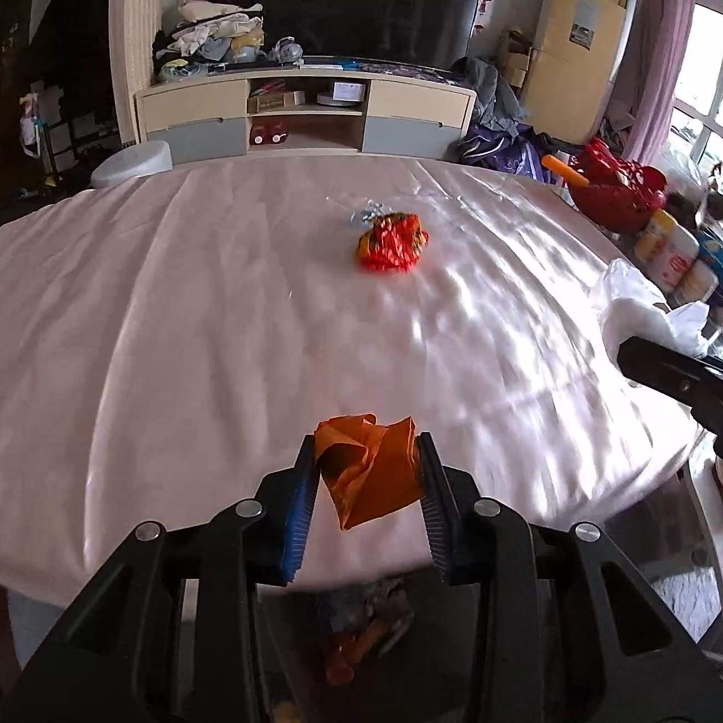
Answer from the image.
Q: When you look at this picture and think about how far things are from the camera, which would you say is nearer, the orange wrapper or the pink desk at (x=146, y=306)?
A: The orange wrapper
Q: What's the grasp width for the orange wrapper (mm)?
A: 35 millimeters
